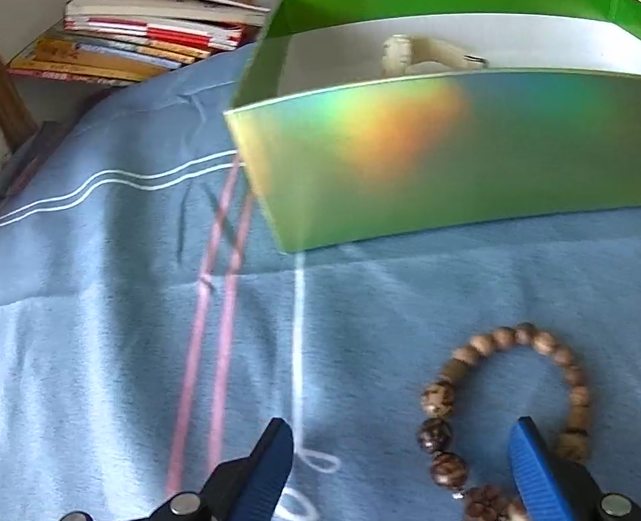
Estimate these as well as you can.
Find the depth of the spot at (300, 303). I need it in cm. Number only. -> 16.4
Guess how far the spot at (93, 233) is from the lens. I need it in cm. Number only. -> 23.3
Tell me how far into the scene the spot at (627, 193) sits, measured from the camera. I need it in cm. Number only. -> 15.0
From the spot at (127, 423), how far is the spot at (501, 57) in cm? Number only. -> 34.8
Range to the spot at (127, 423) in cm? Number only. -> 14.5
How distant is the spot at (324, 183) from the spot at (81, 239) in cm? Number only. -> 18.4
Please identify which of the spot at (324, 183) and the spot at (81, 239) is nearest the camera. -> spot at (324, 183)
